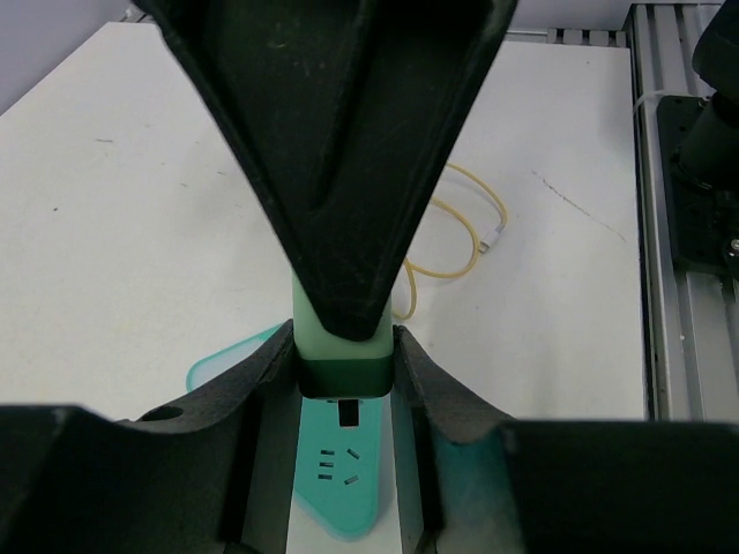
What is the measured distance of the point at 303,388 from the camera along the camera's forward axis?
0.125 m

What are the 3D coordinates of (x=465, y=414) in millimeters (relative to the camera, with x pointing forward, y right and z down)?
(76, 17, 23)

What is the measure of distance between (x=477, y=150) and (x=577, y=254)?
0.457 ft

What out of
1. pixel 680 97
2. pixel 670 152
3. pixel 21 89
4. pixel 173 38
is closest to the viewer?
pixel 173 38

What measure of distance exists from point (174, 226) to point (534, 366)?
320 mm

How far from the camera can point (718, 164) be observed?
1.089 ft

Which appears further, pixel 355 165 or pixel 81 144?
pixel 81 144

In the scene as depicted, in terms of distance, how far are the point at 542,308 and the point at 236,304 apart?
9.00 inches

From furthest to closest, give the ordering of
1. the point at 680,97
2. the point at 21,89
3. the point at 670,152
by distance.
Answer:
1. the point at 21,89
2. the point at 680,97
3. the point at 670,152

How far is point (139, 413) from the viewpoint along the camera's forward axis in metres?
0.308

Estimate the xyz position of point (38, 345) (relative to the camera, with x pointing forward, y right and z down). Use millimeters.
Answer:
(347, -256, 51)

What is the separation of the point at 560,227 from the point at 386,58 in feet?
1.022

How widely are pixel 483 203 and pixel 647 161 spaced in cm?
15.1

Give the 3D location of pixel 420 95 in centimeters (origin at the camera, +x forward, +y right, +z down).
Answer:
(9.2, 1.1, -3.8)

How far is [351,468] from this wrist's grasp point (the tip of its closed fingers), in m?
0.127

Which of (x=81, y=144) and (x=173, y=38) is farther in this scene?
(x=81, y=144)

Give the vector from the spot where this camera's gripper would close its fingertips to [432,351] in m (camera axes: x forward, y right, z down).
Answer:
(0.163, 0.050, 0.032)

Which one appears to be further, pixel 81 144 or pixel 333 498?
pixel 81 144

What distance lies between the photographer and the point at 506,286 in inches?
13.21

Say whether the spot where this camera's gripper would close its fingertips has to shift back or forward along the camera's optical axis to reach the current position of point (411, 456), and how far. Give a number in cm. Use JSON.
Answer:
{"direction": "back", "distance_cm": 5.3}

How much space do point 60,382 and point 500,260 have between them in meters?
0.340

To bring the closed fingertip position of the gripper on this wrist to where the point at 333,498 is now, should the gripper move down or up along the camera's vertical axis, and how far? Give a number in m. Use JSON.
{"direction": "down", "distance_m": 0.096}

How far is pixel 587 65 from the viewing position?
18.96 inches

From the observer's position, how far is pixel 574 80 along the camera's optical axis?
1.537 ft

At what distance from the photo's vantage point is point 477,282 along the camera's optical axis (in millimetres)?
341

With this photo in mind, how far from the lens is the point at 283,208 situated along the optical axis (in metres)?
0.104

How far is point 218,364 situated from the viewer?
0.269 meters
